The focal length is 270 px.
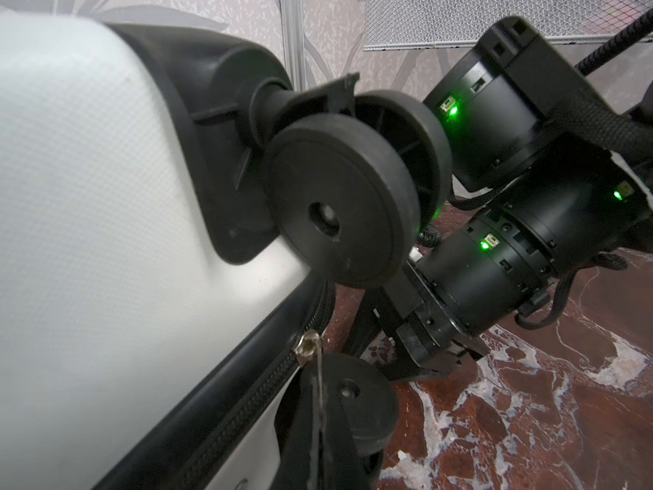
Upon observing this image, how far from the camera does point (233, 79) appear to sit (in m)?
0.086

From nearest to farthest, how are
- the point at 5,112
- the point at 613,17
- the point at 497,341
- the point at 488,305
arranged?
the point at 5,112 → the point at 488,305 → the point at 497,341 → the point at 613,17

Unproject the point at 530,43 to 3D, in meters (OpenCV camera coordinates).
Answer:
(0.091, -0.084, 0.124)

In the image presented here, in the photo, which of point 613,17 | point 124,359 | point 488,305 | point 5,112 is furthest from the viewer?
point 613,17

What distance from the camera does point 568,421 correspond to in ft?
0.636

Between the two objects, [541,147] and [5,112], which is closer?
[5,112]

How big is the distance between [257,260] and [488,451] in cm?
19.4

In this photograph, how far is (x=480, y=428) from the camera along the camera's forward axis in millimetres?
192

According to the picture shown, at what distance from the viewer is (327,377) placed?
0.490 feet

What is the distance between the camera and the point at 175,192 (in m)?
0.070

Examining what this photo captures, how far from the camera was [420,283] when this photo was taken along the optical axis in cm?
15.6

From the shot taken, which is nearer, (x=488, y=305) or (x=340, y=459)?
(x=340, y=459)

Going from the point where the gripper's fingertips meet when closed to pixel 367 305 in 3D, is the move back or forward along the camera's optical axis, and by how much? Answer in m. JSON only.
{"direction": "forward", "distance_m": 0.104}

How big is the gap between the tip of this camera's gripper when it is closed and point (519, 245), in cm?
12.9

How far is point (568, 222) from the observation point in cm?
14.0

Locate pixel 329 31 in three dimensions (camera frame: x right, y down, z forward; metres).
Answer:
(0.005, -0.423, 0.581)

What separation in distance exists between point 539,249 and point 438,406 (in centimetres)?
12.6

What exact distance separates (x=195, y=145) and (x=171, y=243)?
1.00 inches

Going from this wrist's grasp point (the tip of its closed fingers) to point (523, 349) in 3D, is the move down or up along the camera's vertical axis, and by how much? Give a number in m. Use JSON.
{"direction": "down", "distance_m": 0.033}

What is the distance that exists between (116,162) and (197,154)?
0.020 meters

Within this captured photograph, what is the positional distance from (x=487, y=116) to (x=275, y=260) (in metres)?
0.121

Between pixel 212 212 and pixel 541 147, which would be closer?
pixel 212 212

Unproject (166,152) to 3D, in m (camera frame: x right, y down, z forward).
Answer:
(-0.039, -0.021, 0.066)

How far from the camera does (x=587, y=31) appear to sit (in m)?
0.281

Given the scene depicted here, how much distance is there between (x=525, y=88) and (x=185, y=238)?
0.156 m

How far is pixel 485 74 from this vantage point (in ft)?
0.435

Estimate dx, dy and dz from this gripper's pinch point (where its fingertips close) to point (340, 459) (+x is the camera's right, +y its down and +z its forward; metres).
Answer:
(0.005, -0.005, -0.032)
